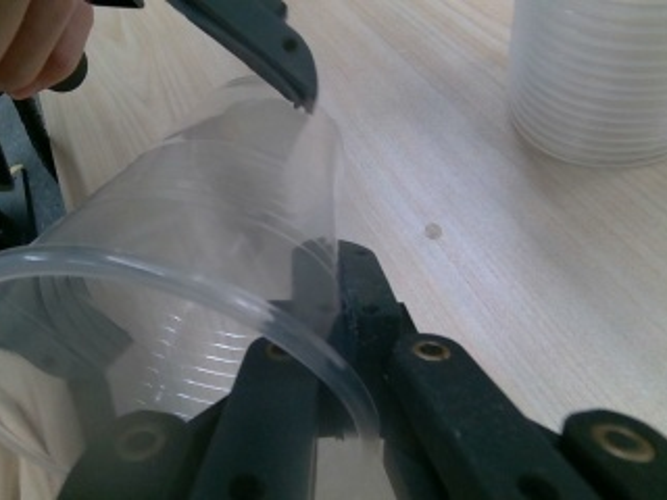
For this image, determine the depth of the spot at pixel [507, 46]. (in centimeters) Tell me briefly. Its depth is about 19.9 centimeters.
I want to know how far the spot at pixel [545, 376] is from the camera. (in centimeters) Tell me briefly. Close to 14.8 centimeters.
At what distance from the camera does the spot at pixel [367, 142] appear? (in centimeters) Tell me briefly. The spot at pixel [367, 142] sits about 20.1 centimeters away.
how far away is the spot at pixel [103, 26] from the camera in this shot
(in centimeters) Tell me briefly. The spot at pixel [103, 26] sits about 30.4 centimeters away.
